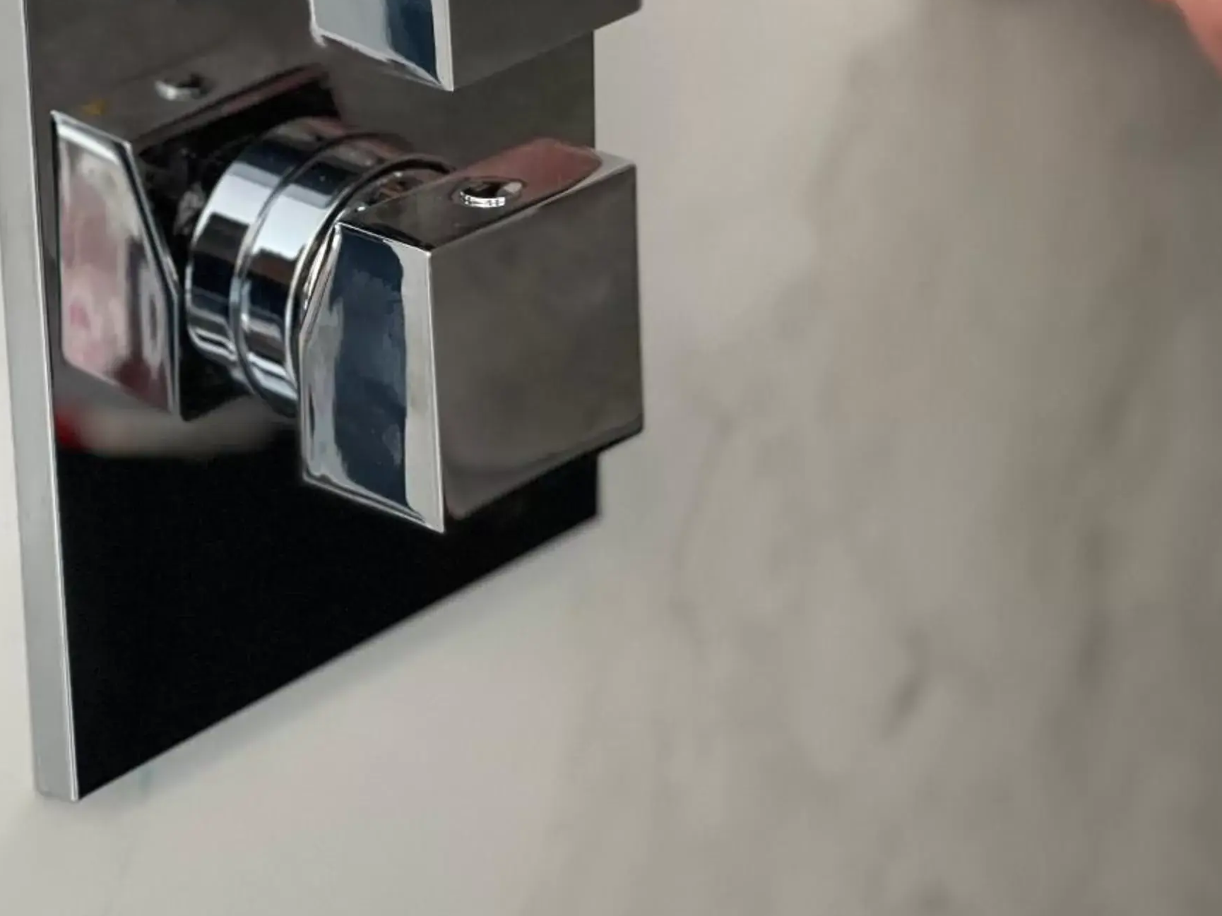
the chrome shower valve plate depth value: 656 millimeters
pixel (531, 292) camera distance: 618 millimeters
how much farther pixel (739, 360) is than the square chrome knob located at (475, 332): 185 millimeters
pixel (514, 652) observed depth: 756 millimeters
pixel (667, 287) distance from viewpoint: 770 millimeters
